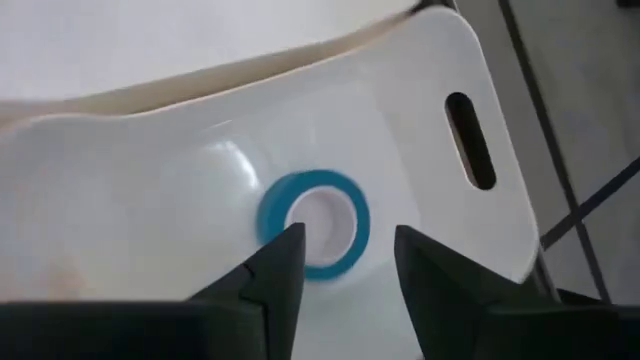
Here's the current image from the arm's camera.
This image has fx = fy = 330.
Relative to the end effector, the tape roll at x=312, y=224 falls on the left.
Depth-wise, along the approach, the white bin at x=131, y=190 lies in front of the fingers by 5.8 centimeters.
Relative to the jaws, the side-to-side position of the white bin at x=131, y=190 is 10.7 centimeters to the left.
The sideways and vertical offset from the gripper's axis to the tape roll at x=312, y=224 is 1.5 centimeters to the left and 2.9 centimeters down.
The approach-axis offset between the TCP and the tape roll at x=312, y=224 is 6.3 centimeters.
